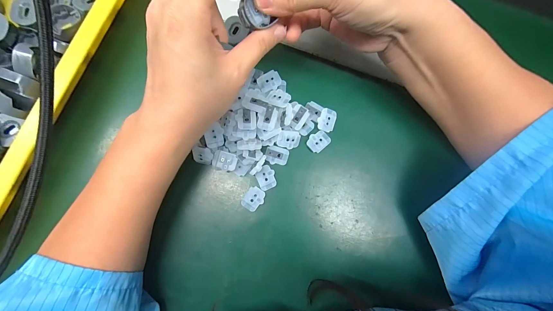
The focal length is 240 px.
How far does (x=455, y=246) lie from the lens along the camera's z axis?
0.185 m

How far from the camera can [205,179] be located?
8.59 inches

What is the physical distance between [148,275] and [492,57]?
304 mm

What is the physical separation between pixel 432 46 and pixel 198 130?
0.168 m

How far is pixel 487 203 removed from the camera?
16.7cm

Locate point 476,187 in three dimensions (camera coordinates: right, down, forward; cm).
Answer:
(14.5, 2.3, 17.1)

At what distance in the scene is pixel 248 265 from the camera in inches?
8.23

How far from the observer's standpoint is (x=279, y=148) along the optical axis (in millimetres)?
219

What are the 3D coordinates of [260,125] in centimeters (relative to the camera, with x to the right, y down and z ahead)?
(-1.4, -2.6, 20.6)

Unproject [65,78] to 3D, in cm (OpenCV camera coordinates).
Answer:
(-16.8, -6.1, 18.6)

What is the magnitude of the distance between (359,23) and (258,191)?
150mm

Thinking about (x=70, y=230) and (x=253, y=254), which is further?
(x=253, y=254)

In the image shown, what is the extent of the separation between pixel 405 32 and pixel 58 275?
269mm

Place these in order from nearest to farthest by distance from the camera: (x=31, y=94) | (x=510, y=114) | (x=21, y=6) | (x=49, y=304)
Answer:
(x=49, y=304), (x=510, y=114), (x=31, y=94), (x=21, y=6)

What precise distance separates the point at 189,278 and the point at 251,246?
0.059m

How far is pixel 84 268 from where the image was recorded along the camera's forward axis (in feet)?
0.484

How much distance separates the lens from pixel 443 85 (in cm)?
17.2

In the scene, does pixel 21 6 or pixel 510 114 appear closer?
pixel 510 114

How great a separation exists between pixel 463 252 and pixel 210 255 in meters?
0.206

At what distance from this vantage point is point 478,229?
6.80 inches

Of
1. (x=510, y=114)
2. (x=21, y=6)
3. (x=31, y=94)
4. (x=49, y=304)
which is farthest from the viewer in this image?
(x=21, y=6)

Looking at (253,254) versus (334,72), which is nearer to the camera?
(253,254)

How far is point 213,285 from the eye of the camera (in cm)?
20.6
